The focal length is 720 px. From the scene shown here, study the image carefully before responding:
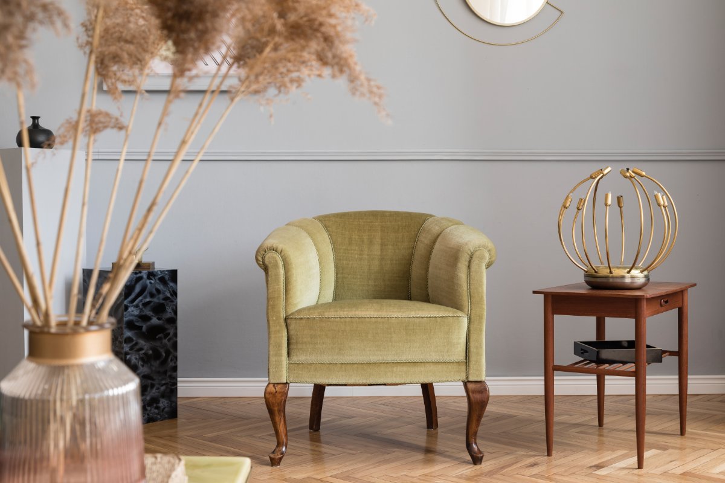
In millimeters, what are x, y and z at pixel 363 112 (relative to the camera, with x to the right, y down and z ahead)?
(4, -557, 3121)

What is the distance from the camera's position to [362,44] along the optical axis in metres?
3.11

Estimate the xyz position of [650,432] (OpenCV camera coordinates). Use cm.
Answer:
(100, 67, 252)

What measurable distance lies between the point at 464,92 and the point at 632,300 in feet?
4.34

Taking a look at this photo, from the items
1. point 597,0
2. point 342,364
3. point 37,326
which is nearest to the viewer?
point 37,326

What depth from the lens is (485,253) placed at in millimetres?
2188

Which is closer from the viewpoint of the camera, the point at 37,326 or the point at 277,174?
the point at 37,326

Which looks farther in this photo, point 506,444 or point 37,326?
point 506,444

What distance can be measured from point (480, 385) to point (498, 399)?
95 centimetres

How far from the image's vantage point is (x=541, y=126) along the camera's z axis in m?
3.12

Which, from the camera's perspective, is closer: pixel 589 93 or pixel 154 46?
pixel 154 46

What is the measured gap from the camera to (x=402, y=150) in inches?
123

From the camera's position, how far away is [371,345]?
84.7 inches

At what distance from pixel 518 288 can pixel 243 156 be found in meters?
1.32

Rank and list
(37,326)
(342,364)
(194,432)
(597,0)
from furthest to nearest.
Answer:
1. (597,0)
2. (194,432)
3. (342,364)
4. (37,326)

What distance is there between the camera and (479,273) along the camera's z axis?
2195 millimetres

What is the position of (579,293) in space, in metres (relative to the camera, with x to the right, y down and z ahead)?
(0.66, 0.16, 2.19)

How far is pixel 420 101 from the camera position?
3125 mm

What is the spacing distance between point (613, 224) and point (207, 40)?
2761 millimetres

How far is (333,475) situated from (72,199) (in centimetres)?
151

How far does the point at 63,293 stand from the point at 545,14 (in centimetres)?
228

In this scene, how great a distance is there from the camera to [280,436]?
7.16ft

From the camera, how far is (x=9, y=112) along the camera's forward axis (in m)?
3.14
